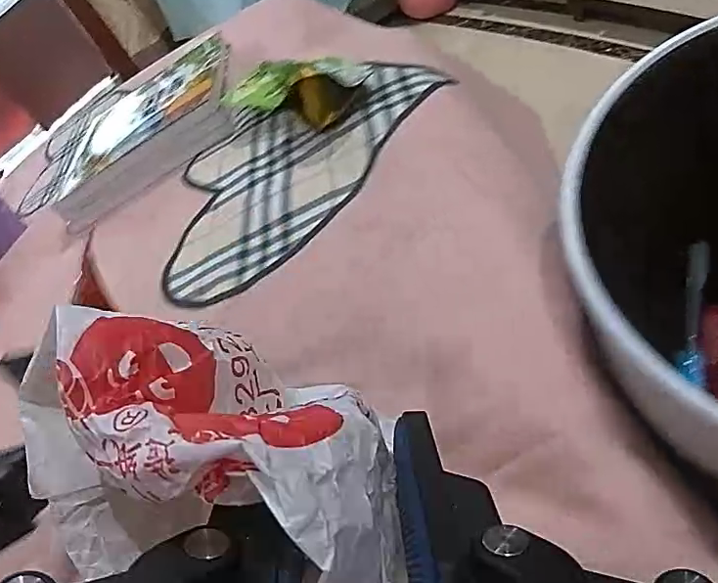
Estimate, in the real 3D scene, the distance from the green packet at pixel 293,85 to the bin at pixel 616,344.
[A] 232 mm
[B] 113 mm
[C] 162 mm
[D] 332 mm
A
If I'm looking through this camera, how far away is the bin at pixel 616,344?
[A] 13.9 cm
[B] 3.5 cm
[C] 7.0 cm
A
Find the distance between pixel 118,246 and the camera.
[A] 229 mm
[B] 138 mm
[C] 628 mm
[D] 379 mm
D
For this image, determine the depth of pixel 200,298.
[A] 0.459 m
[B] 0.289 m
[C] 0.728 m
B
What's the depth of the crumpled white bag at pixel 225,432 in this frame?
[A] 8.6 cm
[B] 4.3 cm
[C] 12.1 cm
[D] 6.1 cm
A
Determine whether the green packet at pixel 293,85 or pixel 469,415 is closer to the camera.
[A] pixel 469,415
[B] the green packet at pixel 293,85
A
